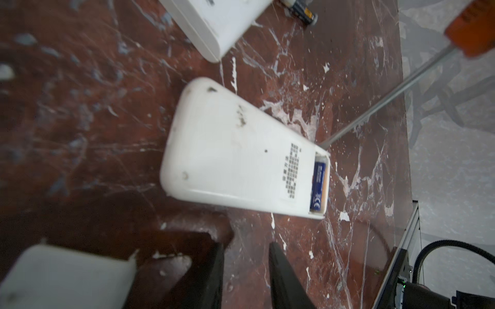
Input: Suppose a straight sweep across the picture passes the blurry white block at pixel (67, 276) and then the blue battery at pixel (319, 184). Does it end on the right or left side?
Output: right
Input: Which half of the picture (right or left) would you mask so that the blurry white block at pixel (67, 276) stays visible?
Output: right
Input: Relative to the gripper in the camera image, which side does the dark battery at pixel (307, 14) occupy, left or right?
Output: right
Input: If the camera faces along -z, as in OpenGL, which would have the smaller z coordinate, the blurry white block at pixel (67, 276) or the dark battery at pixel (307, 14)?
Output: the dark battery
